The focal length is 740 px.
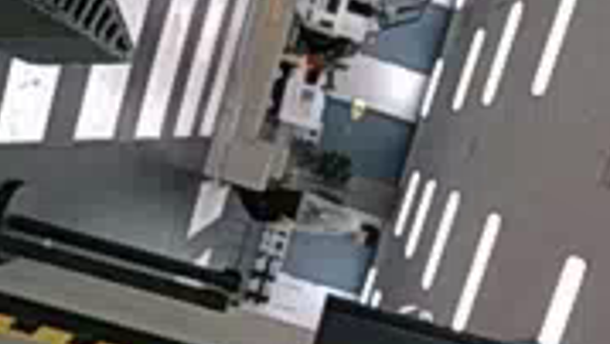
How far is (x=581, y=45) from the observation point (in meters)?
5.46

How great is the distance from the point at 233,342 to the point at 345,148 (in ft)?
29.66

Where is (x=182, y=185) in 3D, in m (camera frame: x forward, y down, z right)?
(5.756, 0.116, -0.907)

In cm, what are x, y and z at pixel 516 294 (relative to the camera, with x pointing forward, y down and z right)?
(512.1, 87.9, 152.1)

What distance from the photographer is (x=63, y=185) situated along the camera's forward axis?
3.26 metres

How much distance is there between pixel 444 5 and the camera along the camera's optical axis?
11225 mm

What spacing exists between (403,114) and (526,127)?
532.4 centimetres

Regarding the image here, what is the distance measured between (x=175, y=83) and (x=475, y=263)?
3.18 meters

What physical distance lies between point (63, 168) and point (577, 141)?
10.862 ft

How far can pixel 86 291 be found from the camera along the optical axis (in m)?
2.54

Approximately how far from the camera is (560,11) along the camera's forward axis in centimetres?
628.7

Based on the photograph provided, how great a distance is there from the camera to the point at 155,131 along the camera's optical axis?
179.20 inches

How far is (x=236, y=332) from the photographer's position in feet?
8.37

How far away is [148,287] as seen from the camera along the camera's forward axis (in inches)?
93.48

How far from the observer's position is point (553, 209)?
16.182 ft

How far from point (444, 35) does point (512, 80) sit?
401.0cm

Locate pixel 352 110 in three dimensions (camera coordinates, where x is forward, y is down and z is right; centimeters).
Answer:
(1144.4, -92.0, 76.0)
